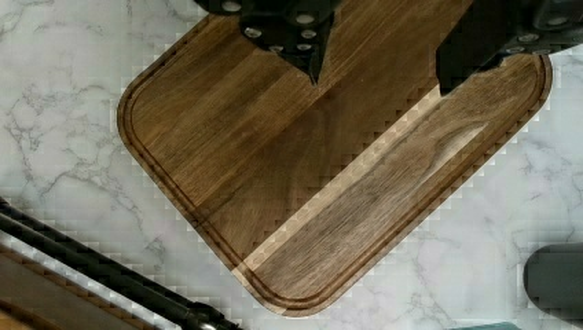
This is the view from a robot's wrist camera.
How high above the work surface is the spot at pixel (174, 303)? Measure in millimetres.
84 mm
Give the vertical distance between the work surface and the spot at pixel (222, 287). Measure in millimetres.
0 mm
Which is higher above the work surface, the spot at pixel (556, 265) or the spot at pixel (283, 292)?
the spot at pixel (556, 265)
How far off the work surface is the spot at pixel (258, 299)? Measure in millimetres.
19 mm
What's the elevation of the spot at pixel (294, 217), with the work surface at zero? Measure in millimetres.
16 mm
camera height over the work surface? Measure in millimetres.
449 mm
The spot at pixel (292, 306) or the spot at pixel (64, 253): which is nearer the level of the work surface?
the spot at pixel (292, 306)
